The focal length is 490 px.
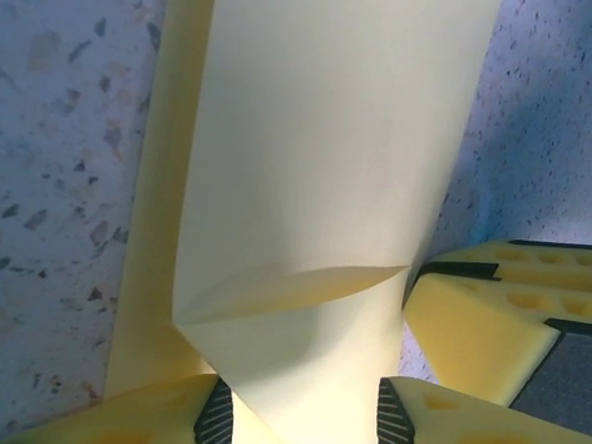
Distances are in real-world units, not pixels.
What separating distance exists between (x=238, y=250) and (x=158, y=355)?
0.076 ft

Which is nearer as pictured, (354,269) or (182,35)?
(182,35)

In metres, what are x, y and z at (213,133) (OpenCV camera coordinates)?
(-0.013, -0.014, 0.079)

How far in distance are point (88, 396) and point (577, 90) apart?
208mm

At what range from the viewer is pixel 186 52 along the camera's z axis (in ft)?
0.233

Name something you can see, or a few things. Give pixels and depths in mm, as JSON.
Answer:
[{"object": "sheet", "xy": [324, 144], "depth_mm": 98}]

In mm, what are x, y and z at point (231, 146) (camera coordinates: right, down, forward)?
(-11, -13, 82)

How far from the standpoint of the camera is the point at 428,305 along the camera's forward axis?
0.443 ft

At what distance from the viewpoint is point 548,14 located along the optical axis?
0.508 feet

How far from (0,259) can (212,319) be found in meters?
0.037

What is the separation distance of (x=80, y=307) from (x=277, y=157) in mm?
41

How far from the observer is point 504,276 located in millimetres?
142

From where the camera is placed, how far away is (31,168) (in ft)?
0.201

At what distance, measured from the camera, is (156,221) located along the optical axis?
0.077 m

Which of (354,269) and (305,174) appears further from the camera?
(354,269)

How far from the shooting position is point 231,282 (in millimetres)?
91

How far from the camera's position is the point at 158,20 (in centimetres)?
6.7

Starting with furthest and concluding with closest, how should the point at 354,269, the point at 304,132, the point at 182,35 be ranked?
the point at 354,269 > the point at 304,132 > the point at 182,35
